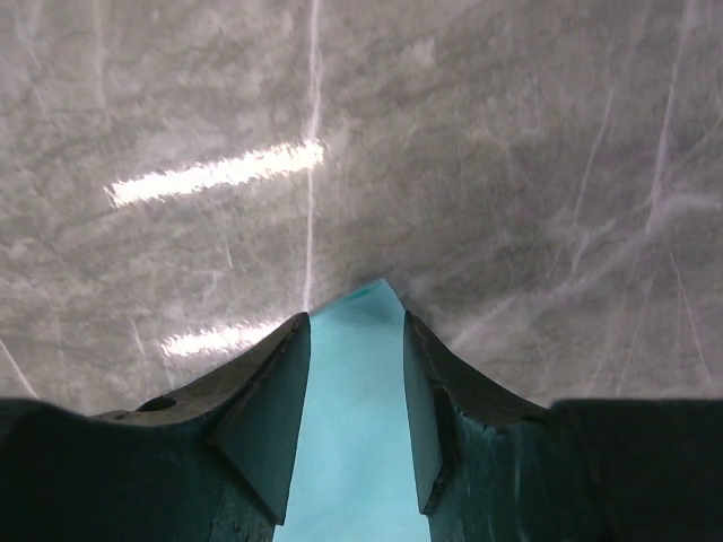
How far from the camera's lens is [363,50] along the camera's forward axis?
14.3cm

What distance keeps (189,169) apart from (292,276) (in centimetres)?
5.4

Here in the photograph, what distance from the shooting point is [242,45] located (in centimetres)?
14.7

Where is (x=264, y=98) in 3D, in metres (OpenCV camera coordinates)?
(-0.036, -0.058, 0.151)

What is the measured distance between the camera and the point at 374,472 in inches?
7.72

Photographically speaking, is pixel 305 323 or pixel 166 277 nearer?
pixel 305 323

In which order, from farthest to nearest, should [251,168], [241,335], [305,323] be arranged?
[241,335], [251,168], [305,323]

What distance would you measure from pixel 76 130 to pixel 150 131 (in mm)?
29

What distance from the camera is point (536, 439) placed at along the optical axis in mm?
37

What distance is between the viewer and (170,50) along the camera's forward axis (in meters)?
0.15

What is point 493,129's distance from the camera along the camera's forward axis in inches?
5.79

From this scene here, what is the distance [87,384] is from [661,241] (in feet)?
0.79

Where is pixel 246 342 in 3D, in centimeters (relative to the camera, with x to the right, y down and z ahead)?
(-5.1, 3.0, 18.2)

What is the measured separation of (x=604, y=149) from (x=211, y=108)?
134 millimetres

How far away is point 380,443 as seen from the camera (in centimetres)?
19.1

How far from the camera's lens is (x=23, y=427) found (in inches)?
1.31
